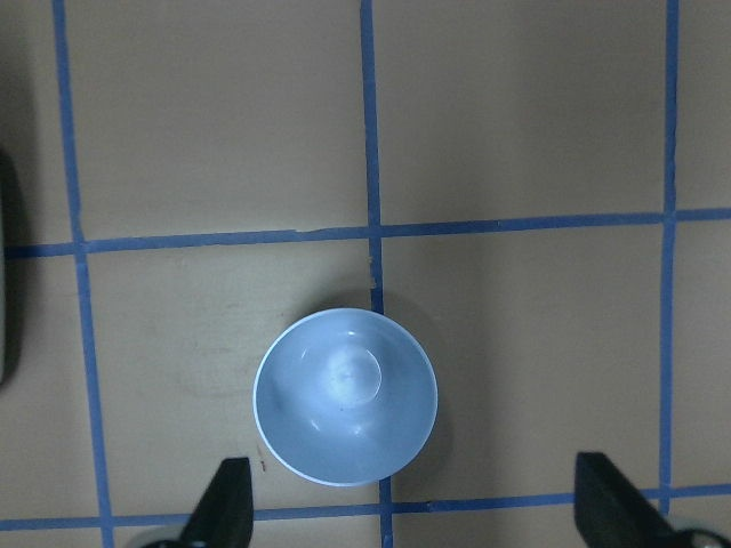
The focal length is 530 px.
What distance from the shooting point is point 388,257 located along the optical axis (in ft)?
1.426

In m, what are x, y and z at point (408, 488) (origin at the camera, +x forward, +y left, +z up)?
(0.458, -0.034, -0.184)

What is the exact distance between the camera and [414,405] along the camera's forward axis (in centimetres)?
41.9

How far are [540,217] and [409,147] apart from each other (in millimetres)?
121

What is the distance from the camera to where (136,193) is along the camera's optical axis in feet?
1.401

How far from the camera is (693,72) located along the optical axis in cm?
41.8

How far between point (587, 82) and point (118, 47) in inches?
14.60

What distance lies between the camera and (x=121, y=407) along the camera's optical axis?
0.447m

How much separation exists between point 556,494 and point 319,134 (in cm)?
36.5

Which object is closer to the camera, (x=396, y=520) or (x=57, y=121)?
(x=57, y=121)

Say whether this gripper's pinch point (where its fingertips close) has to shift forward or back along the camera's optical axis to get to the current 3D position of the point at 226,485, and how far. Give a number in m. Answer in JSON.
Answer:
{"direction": "back", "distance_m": 0.032}

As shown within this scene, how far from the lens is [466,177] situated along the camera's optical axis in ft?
1.400

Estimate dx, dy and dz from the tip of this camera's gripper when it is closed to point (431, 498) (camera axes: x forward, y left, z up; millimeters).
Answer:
(299, -42, -135)

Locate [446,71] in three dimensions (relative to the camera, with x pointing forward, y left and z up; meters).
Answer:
(0.418, -0.061, 0.162)

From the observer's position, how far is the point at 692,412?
44.8 cm

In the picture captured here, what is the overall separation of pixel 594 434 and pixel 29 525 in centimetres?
49.4

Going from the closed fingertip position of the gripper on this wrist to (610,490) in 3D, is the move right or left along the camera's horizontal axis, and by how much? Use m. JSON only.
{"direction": "right", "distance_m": 0.044}

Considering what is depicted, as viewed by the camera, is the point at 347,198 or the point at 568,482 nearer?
the point at 347,198

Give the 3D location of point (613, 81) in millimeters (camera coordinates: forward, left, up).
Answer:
(419, -194, 154)

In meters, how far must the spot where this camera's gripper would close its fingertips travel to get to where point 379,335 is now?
0.267

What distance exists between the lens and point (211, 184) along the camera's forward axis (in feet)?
1.399

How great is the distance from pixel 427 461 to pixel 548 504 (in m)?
0.112

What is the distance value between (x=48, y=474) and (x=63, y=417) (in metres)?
0.054

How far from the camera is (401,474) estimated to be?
45.8cm
